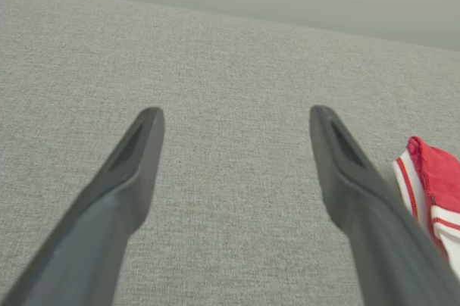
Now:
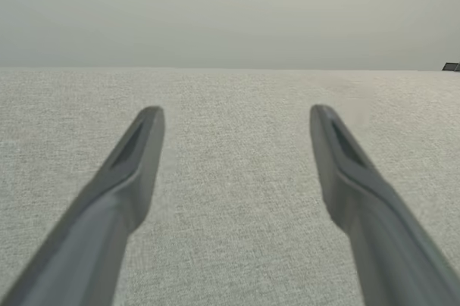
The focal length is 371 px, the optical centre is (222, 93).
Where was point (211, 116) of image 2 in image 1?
[358, 61]
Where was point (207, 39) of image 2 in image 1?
[334, 13]
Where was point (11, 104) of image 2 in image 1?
[211, 30]
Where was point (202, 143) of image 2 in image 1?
[354, 77]
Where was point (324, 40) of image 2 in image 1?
[445, 27]
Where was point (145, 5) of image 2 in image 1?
out of view
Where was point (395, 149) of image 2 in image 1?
out of view
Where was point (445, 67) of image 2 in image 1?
out of view
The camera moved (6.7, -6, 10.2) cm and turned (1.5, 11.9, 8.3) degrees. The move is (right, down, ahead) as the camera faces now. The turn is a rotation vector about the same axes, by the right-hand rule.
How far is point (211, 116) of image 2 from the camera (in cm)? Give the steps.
Same point in image 1: (358, 61)
Lens distortion: small
With the camera's turn undone = (358, 61) rotated by (-1.5, -11.9, -8.3) degrees = (271, 59)
Shift in x = 271 - 211 = 60 px
Pixels from centre = 271 - 222 = 49 px
Depth = (focal length * move right - pixels from centre * move ahead) / shift = (371 * 6.7 - 49 * 10.2) / 60 = (2485.7 - 499.8) / 60 = 1985.9 / 60 = 33.1 cm
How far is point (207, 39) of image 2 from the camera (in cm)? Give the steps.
Same point in image 1: (334, 13)
Lens distortion: small
With the camera's turn undone = (334, 13) rotated by (-1.5, -11.9, -8.3) degrees = (242, 17)
Shift in x = 242 - 207 = 35 px
Pixels from centre = 242 - 222 = 20 px
Depth = (focal length * move right - pixels from centre * move ahead) / shift = (371 * 6.7 - 20 * 10.2) / 35 = (2485.7 - 204) / 35 = 2281.7 / 35 = 65.2 cm
